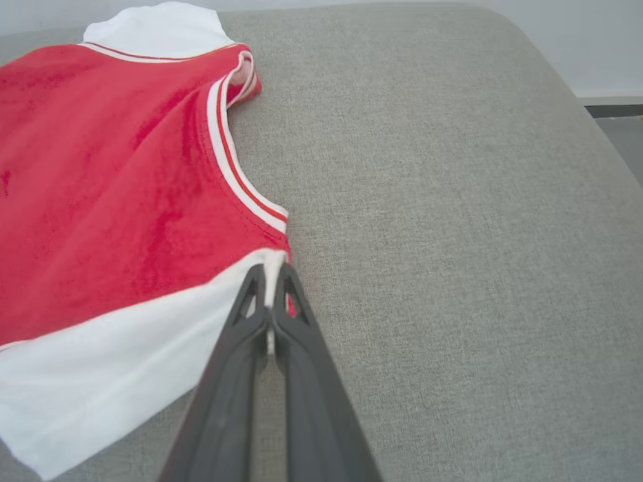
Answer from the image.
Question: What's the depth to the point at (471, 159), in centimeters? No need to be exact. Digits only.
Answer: 27

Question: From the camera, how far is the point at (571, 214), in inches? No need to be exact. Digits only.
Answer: 10

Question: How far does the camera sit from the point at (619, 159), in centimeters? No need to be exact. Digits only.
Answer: 30

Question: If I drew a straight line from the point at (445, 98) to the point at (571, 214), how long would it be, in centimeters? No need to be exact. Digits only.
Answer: 13

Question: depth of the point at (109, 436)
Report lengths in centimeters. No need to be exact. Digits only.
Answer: 12

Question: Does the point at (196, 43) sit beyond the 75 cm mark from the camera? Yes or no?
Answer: no

